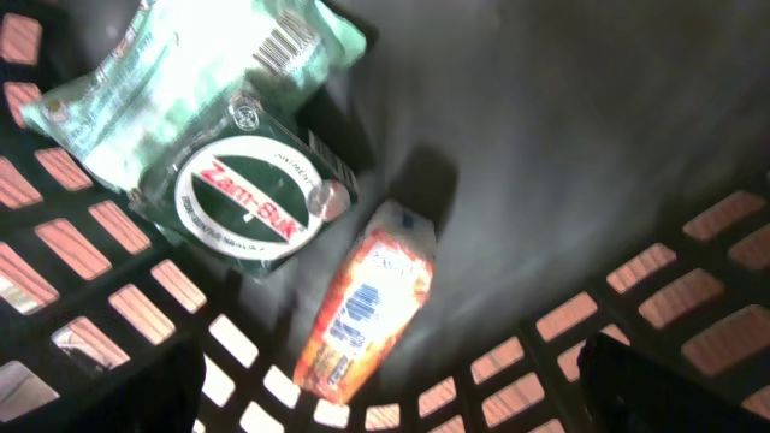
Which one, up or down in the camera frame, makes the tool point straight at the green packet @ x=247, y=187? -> up
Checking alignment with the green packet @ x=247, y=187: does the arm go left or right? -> left
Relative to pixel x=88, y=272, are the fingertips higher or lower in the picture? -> lower
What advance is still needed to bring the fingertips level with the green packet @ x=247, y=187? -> about 0.067 m
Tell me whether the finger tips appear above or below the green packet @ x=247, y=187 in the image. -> below
